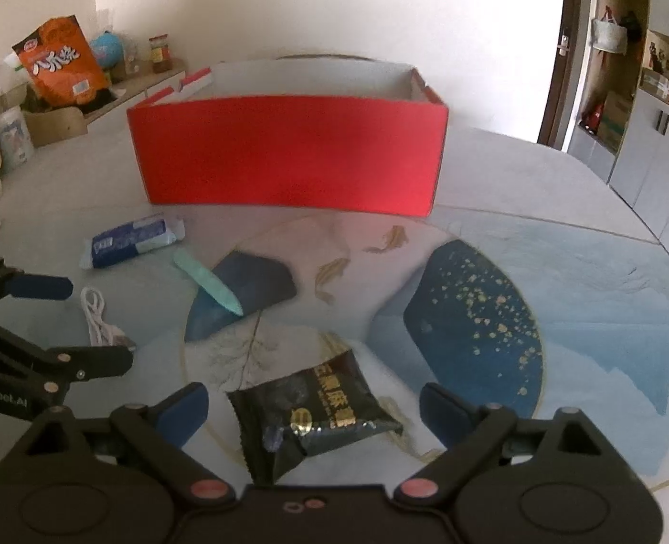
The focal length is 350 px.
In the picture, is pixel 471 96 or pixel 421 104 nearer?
pixel 421 104

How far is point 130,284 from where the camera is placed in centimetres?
24.5

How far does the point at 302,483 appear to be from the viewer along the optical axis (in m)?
0.15

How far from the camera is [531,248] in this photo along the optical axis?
297 mm

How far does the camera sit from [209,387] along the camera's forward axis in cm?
18.5

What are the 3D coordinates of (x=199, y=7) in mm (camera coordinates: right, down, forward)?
(-429, -900, 883)

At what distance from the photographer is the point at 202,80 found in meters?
0.39

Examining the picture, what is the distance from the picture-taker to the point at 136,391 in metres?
0.18

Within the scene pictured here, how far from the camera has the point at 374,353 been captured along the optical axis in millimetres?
208

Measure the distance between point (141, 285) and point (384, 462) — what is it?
211 millimetres

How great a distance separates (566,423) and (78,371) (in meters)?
0.20

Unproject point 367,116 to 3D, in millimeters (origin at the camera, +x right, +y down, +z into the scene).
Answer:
(27, -122, 258)

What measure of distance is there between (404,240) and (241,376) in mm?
173

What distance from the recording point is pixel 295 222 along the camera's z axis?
1.010 feet

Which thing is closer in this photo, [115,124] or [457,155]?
[457,155]

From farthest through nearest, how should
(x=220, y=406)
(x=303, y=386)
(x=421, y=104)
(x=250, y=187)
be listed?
(x=250, y=187)
(x=421, y=104)
(x=220, y=406)
(x=303, y=386)

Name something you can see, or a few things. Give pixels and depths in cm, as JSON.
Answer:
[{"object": "blue fish-pattern mat", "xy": [472, 306], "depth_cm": 24.1}, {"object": "black snack packet", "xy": [314, 414], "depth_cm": 14.5}, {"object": "orange bag", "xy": [61, 62], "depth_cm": 48.5}]

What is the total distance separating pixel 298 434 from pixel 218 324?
105mm
